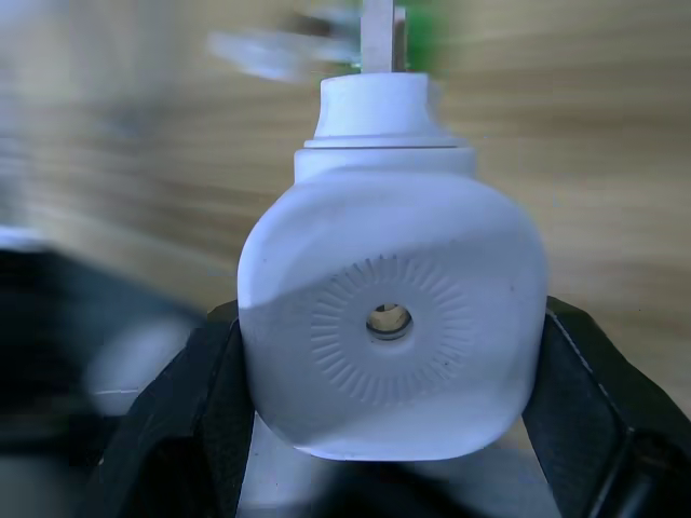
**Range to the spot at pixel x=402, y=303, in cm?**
7.6 cm.

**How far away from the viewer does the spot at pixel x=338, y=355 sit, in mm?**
78 mm.

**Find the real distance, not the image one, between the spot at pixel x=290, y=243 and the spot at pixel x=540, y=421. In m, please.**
0.057 m.

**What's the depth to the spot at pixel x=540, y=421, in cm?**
7.9 cm.

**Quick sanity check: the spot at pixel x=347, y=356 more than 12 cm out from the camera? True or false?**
False.

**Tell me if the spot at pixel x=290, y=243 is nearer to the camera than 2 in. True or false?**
False.

